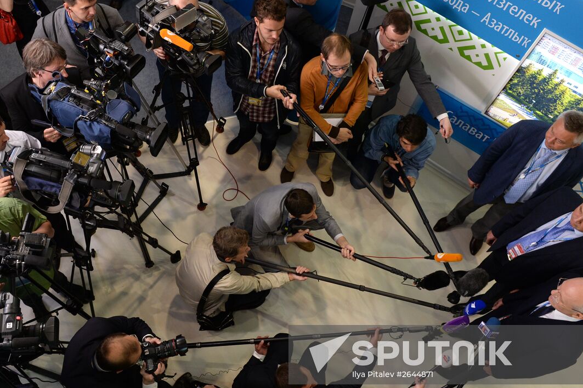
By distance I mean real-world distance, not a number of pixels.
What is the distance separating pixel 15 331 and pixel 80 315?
1382 millimetres

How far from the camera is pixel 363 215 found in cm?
435

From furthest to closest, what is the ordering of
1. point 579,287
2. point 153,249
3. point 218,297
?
point 153,249 → point 218,297 → point 579,287

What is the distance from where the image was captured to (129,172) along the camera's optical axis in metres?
4.25

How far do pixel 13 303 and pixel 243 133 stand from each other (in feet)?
8.38

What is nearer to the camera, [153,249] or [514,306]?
[514,306]

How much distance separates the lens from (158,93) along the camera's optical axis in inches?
144

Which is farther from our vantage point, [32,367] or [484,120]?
[484,120]

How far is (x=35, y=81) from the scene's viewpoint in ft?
9.45

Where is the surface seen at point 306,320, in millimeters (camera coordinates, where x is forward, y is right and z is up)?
(3756, 109, -970)

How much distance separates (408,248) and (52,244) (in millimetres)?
2817

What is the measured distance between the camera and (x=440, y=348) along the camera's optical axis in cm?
360

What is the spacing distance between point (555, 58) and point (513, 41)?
30cm

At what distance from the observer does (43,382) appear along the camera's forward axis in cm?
326

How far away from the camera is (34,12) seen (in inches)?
145

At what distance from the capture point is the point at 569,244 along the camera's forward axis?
311cm

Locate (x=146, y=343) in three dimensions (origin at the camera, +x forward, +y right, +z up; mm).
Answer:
(2678, -813, -834)

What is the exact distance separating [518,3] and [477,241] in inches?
73.9

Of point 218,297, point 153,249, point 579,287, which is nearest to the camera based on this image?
point 579,287

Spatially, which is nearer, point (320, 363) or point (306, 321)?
point (320, 363)

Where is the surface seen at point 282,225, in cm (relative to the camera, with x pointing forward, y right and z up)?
(338, -6, -22)

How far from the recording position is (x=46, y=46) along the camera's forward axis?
9.14 ft

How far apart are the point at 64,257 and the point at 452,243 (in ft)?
10.5
